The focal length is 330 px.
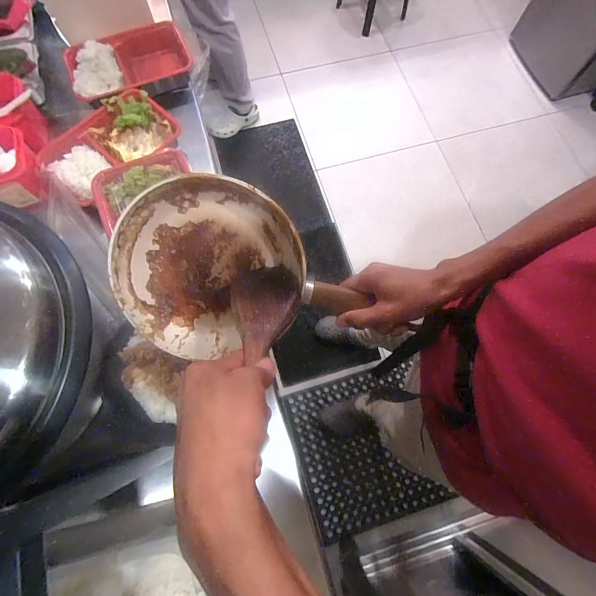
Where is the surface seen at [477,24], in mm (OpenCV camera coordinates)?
(866, -1319, 1615)

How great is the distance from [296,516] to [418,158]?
1.477 metres

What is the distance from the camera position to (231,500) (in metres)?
0.164

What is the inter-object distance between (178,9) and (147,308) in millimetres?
1193

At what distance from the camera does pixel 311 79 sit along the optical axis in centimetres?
157.3

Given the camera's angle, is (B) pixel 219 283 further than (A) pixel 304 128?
No

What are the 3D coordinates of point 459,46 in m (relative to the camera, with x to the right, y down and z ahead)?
(0.771, -1.204, 1.599)

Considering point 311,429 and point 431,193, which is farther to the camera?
point 431,193

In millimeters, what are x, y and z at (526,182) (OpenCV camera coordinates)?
(970, -488, 1419)

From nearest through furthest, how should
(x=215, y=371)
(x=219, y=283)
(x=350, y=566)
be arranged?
(x=215, y=371), (x=219, y=283), (x=350, y=566)

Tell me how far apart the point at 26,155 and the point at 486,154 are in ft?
5.300

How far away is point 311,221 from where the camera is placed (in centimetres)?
138.4

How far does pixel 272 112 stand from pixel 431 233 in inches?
35.12

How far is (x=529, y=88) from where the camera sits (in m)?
1.531

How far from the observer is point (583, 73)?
145.1 centimetres

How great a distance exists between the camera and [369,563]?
2.954ft

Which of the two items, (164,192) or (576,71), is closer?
(164,192)

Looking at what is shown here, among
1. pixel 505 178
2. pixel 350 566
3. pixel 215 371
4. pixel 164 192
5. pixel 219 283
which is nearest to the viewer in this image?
pixel 215 371

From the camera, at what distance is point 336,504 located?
3.647 ft

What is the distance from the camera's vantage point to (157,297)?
15.57 inches

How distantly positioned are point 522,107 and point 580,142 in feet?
0.948

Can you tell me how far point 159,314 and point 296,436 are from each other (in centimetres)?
92.4

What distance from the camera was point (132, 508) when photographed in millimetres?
355
